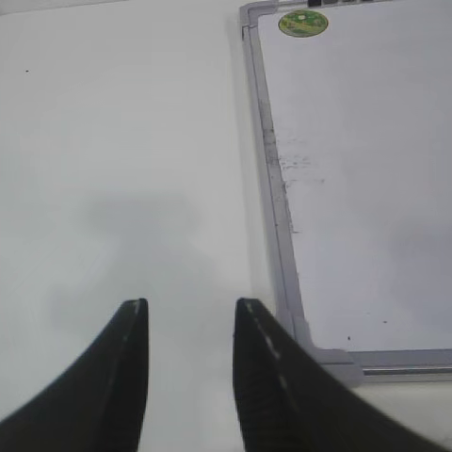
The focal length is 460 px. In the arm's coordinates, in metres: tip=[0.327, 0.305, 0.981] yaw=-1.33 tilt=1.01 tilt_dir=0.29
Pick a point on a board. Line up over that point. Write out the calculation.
Board: at (370, 169)
Where the gripper would land: below the image
Offset right in the image ≈ 0.138 m
Offset up in the image ≈ 0.214 m
Image right, in the arm's axes = (cos(yaw), sin(yaw)) = (cos(-1.33), sin(-1.33)) = (0.238, -0.971)
Image up, in the arm's axes = (-sin(yaw), cos(yaw)) = (0.971, 0.238)
Move = offset right · image right + offset up · image up = 0.138 · (0.238, -0.971) + 0.214 · (0.971, 0.238) = (0.241, -0.083) m
Goal = tip + move = (0.327, 0.305) + (0.241, -0.083) = (0.568, 0.222) m
Length of the move = √(0.241² + (-0.083)²) = 0.255 m
Lined up to begin with (within 0.02 m)? 0.255 ≥ 0.02, so no
